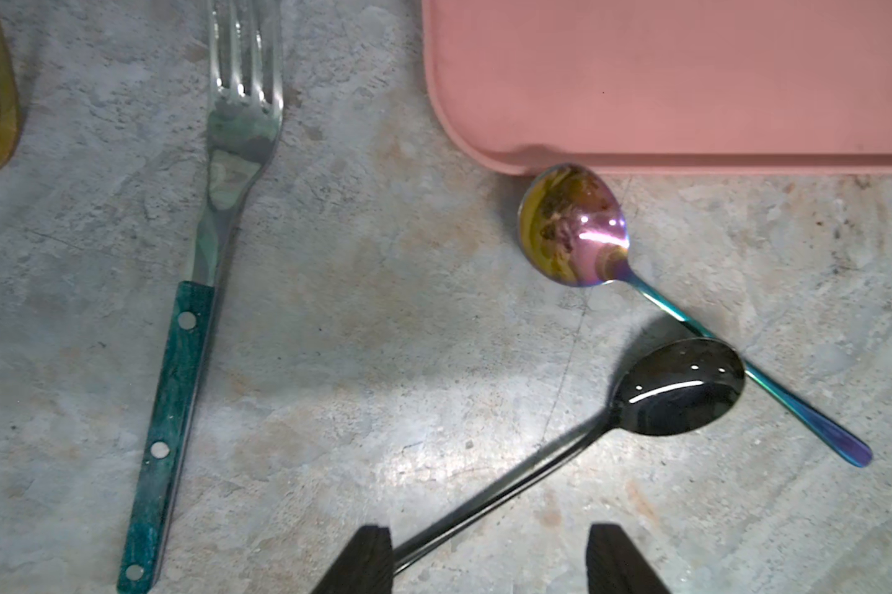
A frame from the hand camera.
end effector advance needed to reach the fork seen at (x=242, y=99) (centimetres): 10.3
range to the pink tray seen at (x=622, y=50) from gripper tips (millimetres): 170
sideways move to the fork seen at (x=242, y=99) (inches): 3.5 to the left
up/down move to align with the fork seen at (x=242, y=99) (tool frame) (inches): 3.3 up
